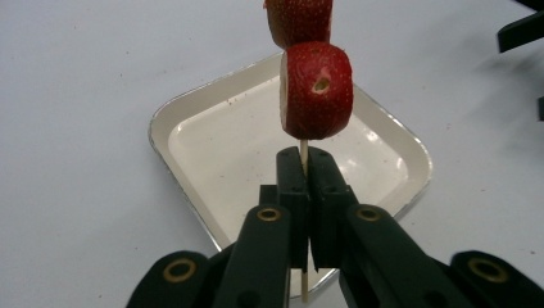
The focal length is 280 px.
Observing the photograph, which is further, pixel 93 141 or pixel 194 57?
pixel 194 57

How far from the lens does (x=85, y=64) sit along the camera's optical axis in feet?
0.753

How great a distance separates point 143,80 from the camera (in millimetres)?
226

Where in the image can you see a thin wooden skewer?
[304, 154]

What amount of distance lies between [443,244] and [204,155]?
0.539ft

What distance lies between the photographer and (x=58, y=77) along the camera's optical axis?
0.721 ft

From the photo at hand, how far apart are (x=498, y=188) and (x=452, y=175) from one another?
3.4cm

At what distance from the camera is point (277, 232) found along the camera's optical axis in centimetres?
6.2

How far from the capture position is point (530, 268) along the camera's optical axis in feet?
0.559

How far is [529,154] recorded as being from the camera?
22.0 centimetres

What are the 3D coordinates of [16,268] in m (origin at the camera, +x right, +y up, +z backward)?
(-0.135, -0.060, -0.146)

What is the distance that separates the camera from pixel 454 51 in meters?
0.287

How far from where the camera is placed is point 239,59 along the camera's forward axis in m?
0.250

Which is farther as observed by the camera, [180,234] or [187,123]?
[187,123]

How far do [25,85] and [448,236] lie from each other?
323 millimetres

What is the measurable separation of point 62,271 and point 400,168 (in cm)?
21.7

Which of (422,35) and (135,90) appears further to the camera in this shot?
(422,35)

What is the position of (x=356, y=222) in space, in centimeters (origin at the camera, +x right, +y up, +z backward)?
(1.9, -1.6, -6.4)
